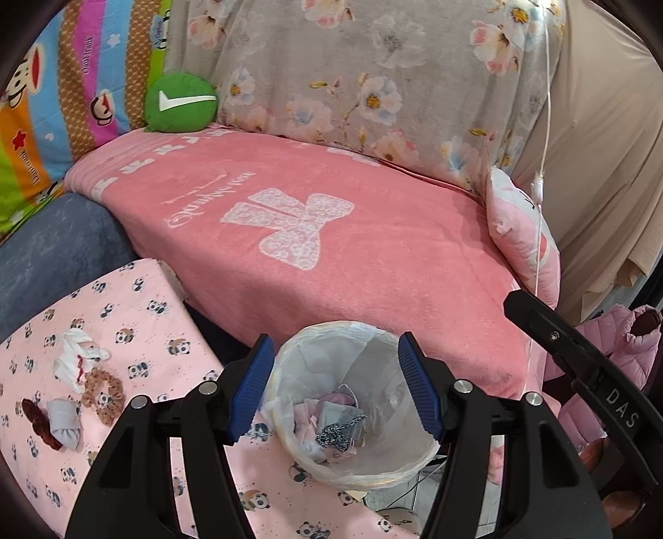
Is point (129, 299) further away from the camera than the bin near (332, 423)?
[A] No
[B] Yes
A
So how far away from us is point (518, 347) in this picture?
[A] 389 mm
[B] 198 mm
[C] 278 mm
A
Could you estimate how far point (235, 425) is from the camera?
[A] 41 mm
[B] 69 mm
B
How far away does point (251, 91) sit from the point where this was shot?
[A] 790 mm
[B] 547 mm
A
Report the depth value at point (316, 111).
[A] 805 mm
[B] 1461 mm
A
